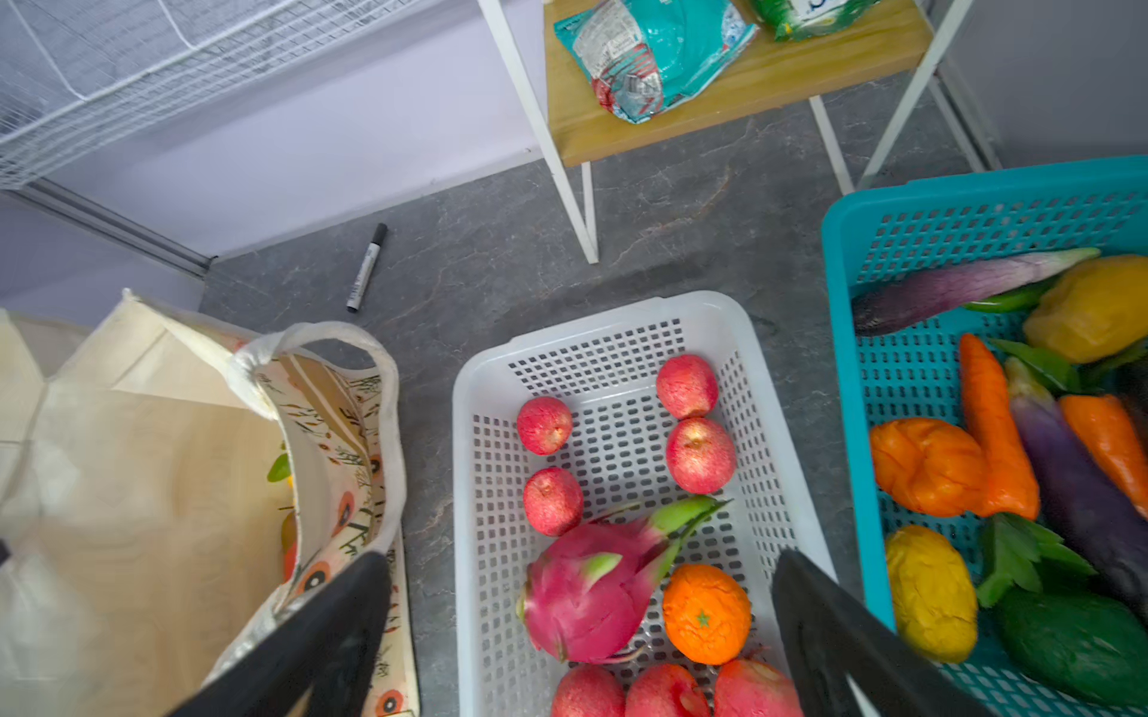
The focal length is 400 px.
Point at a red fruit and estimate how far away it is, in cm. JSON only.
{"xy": [687, 382], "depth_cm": 35.6}
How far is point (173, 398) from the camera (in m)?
0.34
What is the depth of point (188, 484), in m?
0.36
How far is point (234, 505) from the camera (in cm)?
39.4
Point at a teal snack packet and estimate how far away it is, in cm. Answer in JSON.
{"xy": [652, 51], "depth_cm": 31.6}
